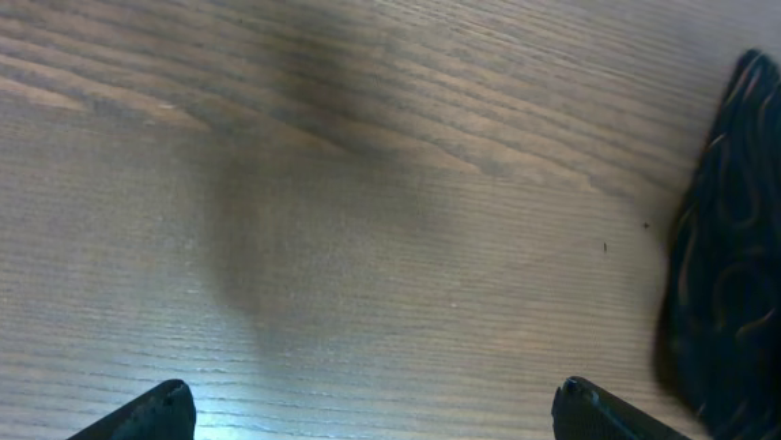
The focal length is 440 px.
> For the fabric located at 734,307, what's the left/right correction for the gripper? Use a full sentence.
In the left-right direction, the fabric located at 734,307 is displaced from the claw by 256mm right.
> Along the gripper's pointing direction, how far is the fingertip plane from the fabric located at 734,307? Use a full sentence.
For the fingertips to be even with the fabric located at 734,307, the arm must advance 192mm.
